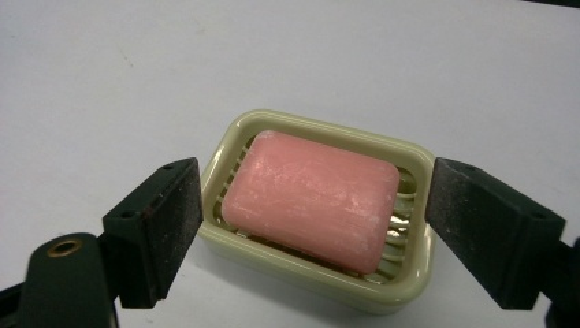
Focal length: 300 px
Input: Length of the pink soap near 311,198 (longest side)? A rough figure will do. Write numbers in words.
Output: Seven centimetres
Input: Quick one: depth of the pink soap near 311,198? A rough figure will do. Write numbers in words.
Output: Fourteen centimetres
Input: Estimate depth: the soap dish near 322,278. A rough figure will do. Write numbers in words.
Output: Thirteen centimetres
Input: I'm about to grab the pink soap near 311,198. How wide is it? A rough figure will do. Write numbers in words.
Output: Five centimetres
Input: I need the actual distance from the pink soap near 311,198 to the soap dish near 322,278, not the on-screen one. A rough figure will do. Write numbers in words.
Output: Four centimetres
